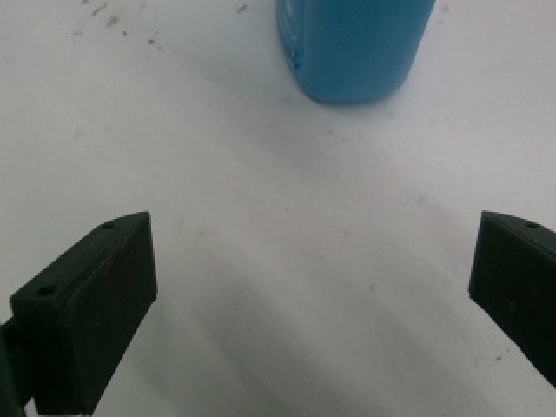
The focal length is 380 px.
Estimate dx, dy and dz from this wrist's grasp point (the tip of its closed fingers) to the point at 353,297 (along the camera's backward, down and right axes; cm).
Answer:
(-0.6, 2.2, 1.4)

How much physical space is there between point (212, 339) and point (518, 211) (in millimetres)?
108

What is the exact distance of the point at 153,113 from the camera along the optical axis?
0.483ft

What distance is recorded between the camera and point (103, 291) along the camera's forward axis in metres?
0.071

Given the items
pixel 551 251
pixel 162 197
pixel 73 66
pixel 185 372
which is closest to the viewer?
pixel 551 251

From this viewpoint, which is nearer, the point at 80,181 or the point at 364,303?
the point at 364,303

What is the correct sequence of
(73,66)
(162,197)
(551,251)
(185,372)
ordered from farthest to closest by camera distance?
(73,66) > (162,197) > (185,372) > (551,251)

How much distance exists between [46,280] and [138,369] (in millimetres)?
62

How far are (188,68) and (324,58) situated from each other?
0.062 m

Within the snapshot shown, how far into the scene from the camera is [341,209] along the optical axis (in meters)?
0.129

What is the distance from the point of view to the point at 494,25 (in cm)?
15.2

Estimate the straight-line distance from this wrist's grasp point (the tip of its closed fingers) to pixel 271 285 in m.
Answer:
0.023

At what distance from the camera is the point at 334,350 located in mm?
114

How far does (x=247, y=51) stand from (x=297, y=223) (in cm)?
7.7

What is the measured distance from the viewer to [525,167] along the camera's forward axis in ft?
0.426

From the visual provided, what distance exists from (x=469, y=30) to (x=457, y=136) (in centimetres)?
5.1

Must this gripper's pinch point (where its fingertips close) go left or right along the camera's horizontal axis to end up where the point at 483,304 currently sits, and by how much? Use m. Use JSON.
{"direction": "right", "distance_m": 0.042}

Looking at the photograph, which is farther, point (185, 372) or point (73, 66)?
point (73, 66)

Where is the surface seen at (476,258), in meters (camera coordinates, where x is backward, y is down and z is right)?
(-0.091, 0.012, 0.048)

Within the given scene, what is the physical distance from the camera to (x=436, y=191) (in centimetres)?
12.9

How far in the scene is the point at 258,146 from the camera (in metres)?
0.139

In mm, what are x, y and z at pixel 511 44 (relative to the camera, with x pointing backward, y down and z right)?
(-148, -65, 93)

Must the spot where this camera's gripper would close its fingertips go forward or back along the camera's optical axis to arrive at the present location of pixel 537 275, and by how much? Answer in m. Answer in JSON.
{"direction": "back", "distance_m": 0.039}

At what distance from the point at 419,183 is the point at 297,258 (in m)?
0.050

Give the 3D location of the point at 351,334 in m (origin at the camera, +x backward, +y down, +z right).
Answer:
(-0.115, 0.038, 0.022)

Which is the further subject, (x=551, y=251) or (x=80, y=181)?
(x=80, y=181)

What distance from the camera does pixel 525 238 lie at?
77 millimetres
